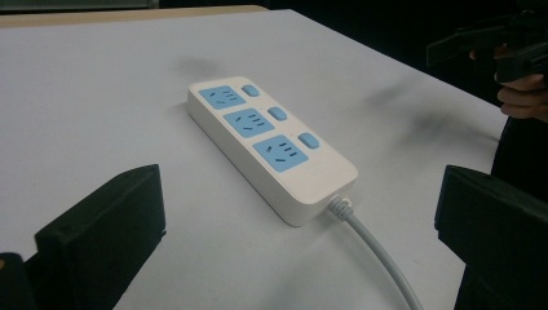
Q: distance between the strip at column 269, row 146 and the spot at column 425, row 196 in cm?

Estimated: 16.4 centimetres.

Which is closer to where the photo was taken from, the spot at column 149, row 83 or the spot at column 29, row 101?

The spot at column 29, row 101 is nearer.

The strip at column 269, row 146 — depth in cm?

About 22.4 centimetres.

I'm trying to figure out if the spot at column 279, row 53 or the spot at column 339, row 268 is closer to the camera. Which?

The spot at column 339, row 268 is closer.

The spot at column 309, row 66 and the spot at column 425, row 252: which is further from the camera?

It would be the spot at column 309, row 66.

